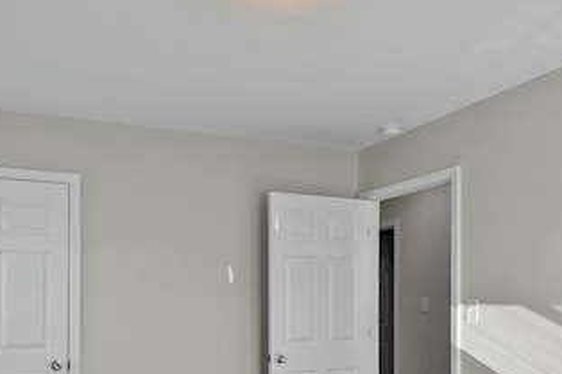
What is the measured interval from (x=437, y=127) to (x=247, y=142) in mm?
1209

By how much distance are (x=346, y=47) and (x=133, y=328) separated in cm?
205

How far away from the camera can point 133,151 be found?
3558mm

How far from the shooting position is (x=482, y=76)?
2955mm

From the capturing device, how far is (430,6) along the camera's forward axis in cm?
225

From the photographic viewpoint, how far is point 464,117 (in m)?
3.38

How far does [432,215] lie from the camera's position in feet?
16.7

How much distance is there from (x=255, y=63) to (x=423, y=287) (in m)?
3.12

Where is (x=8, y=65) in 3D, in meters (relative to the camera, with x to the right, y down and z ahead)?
(-1.27, -0.56, 2.61)

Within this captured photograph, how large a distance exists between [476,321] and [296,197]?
1.37m

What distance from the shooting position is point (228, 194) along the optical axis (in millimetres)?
3823

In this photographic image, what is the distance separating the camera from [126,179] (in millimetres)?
3506

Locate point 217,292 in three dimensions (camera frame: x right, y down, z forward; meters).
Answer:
(-0.43, 0.70, 3.69)

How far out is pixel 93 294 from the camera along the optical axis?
3.31 meters

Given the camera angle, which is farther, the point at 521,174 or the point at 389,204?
the point at 389,204

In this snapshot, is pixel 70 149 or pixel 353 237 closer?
pixel 70 149

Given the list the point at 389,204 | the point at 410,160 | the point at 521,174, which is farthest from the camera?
the point at 389,204

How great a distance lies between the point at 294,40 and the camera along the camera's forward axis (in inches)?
98.9

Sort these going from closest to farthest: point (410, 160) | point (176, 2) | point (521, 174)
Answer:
point (176, 2) → point (521, 174) → point (410, 160)

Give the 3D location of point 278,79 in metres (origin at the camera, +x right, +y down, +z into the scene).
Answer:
(-0.03, -0.52, 2.94)

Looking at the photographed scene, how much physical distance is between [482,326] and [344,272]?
111cm

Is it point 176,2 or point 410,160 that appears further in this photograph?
point 410,160

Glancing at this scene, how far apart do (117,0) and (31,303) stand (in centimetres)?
189
